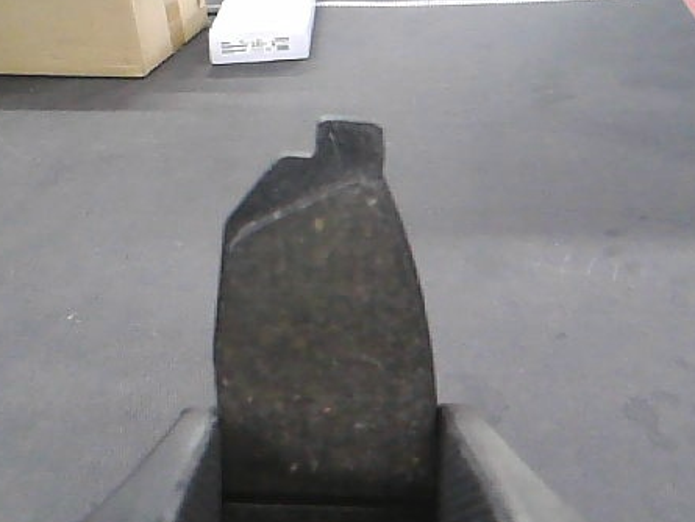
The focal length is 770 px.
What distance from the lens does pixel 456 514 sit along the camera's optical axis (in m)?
0.108

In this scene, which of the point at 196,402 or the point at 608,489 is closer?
the point at 608,489

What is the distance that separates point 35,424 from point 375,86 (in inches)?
24.34

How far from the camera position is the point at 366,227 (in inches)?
4.70

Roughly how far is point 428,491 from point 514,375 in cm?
40.1

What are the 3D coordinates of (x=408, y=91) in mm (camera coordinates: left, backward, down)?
(-74, -950, -208)

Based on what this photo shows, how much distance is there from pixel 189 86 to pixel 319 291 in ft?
3.083

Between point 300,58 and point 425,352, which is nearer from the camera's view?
point 425,352

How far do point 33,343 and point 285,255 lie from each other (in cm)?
50.5

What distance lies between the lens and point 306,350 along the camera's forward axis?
119 millimetres

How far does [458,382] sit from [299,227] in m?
0.404

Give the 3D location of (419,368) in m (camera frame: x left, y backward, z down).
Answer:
(-0.011, -0.120, 0.017)

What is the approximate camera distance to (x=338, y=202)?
119 mm

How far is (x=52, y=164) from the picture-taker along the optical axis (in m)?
0.836

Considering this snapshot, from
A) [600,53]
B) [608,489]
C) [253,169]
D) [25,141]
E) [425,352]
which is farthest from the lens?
[600,53]

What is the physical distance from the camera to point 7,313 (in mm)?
602

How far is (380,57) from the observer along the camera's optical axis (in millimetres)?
1054

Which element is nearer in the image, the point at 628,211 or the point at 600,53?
the point at 628,211

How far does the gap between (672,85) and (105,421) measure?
733 mm

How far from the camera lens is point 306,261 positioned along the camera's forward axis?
11.9cm

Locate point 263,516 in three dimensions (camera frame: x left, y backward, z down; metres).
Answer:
(0.013, -0.120, 0.040)

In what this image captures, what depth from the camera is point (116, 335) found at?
0.570m

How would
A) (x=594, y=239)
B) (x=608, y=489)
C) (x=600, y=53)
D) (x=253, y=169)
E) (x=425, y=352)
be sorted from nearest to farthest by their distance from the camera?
1. (x=425, y=352)
2. (x=608, y=489)
3. (x=594, y=239)
4. (x=253, y=169)
5. (x=600, y=53)
